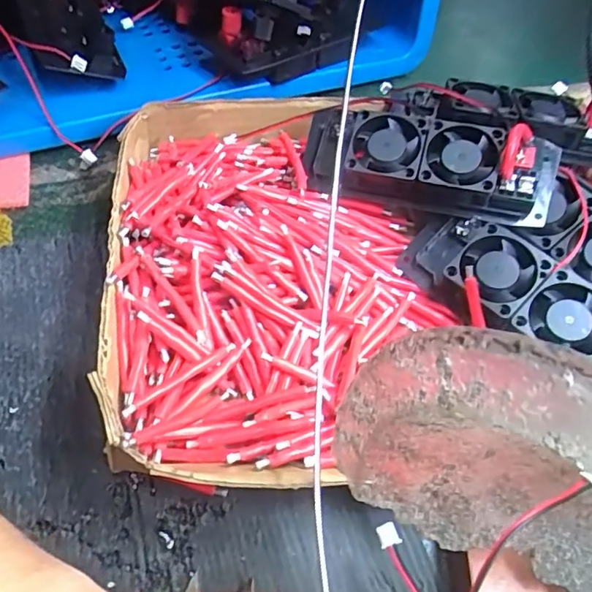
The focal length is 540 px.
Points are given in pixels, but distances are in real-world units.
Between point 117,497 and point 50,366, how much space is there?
0.078m

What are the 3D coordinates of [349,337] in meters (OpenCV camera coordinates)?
(0.026, 0.020, 0.265)

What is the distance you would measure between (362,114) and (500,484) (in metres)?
0.210

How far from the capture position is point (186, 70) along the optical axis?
0.406 metres

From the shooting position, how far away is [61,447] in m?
0.250

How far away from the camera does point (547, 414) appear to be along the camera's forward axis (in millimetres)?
96

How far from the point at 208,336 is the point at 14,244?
0.148 m

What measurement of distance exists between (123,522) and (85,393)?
67mm

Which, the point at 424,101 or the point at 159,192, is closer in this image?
the point at 159,192

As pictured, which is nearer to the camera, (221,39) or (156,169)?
(156,169)

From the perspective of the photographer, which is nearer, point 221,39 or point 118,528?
point 118,528

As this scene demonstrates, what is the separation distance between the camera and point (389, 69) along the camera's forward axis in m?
0.428

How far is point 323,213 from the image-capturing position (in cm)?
30.6

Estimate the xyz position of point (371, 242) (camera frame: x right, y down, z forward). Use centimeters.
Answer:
(4.4, -3.1, 31.2)

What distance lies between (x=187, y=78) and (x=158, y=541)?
31.4 centimetres

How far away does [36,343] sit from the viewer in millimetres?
280

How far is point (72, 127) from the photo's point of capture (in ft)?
1.209

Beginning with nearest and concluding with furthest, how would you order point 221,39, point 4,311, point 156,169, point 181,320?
point 181,320 < point 4,311 < point 156,169 < point 221,39

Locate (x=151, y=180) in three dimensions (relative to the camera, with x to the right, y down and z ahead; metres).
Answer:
(-0.084, -0.067, 0.311)

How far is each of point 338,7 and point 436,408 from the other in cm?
38.1

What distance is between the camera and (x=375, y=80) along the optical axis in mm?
432

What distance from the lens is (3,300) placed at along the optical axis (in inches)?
11.58

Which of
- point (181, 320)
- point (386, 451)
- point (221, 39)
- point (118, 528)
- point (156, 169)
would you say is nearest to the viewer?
point (386, 451)
